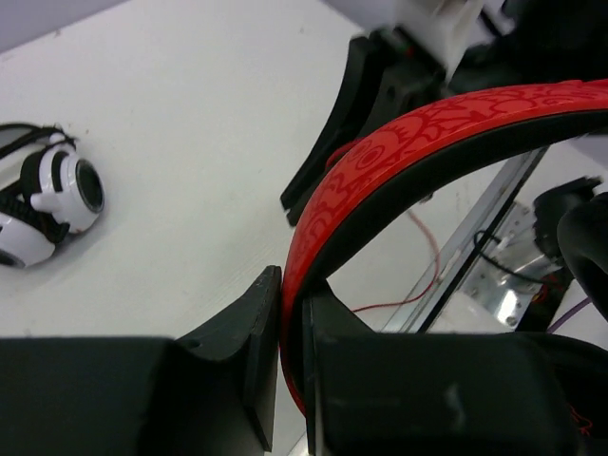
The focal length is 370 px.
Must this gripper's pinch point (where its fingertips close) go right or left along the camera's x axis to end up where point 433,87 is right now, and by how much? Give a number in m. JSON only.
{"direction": "right", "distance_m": 0.069}

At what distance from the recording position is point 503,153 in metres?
0.09

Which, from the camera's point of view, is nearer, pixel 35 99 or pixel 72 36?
pixel 35 99

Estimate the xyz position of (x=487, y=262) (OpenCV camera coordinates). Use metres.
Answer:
(0.254, 0.042, 0.518)

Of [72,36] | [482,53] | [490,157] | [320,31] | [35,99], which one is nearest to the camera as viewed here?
[490,157]

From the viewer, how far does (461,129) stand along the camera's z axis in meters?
0.09

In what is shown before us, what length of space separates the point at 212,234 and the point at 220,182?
0.08 meters

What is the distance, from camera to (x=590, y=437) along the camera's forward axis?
137mm

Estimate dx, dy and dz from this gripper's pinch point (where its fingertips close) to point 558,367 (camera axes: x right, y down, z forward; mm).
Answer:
(113, 41, 7)

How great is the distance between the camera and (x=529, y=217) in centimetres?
55.7

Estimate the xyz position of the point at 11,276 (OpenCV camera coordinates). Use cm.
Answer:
(-33.8, 5.1, 42.1)

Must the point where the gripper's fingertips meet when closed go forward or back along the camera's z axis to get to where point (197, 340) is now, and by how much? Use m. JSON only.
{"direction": "back", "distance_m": 0.073}

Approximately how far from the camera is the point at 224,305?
44.7 centimetres

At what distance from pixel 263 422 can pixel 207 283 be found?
0.39m

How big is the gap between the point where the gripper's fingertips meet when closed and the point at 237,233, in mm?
353

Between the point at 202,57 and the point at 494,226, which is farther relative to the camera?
the point at 202,57

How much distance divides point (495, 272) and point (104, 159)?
1.847 ft

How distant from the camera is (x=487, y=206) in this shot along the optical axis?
0.58 metres

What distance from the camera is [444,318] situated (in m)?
0.48

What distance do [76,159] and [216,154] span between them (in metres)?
0.18

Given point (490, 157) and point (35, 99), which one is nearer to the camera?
point (490, 157)

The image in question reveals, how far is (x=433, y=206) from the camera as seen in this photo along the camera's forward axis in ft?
1.85

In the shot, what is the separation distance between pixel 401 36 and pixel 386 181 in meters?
0.15

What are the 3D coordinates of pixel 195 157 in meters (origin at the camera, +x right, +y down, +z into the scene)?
(-0.161, -0.109, 0.535)

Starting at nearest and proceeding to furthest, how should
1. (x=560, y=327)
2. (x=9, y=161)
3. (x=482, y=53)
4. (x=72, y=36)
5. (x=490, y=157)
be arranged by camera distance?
(x=490, y=157) < (x=482, y=53) < (x=9, y=161) < (x=560, y=327) < (x=72, y=36)

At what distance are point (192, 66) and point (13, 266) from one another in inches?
15.84

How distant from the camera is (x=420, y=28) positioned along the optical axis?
0.617 ft
